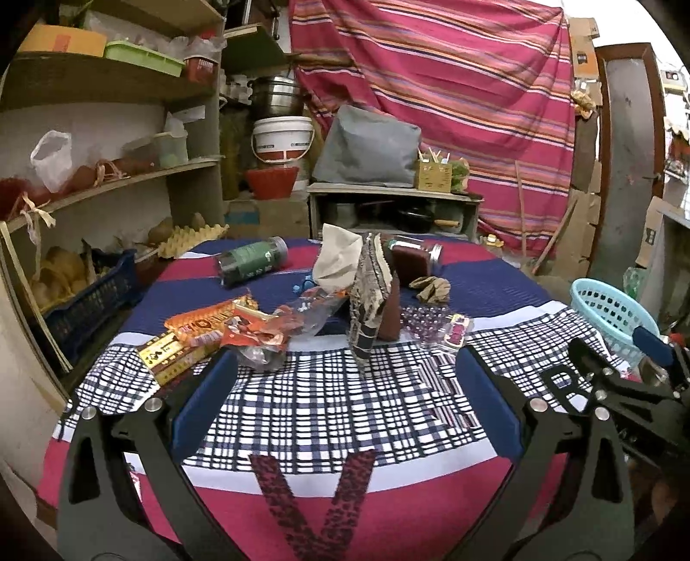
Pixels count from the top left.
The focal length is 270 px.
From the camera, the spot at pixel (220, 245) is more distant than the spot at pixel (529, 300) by 18.5 centimeters.
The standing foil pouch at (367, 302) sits 21.7 centimeters from the camera.
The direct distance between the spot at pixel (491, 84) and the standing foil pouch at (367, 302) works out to 164.4 centimeters.
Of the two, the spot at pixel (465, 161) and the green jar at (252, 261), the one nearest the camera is the green jar at (252, 261).
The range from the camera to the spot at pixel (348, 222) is 121.2 centimeters.
